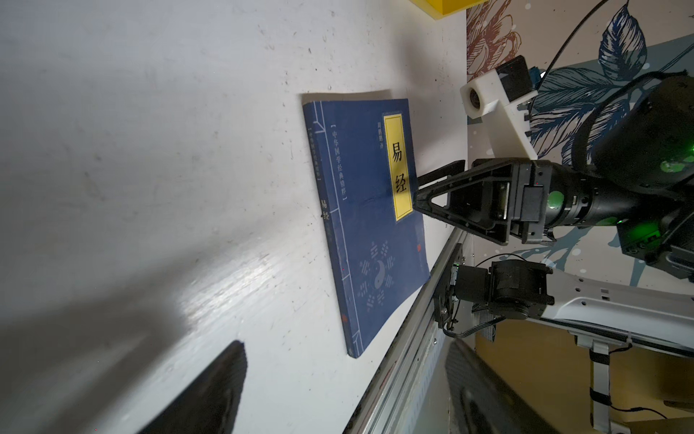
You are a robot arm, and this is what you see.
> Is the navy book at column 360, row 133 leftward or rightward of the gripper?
Right
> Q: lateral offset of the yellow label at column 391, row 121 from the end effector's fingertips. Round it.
Right by 4 centimetres
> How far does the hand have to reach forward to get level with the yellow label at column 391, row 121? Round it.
17 centimetres
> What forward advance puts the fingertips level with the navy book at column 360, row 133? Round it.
13 centimetres
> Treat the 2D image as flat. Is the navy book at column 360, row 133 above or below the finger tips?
Above
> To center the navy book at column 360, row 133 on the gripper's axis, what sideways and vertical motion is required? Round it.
Right by 1 centimetre, up by 5 centimetres
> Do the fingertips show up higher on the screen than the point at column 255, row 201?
No
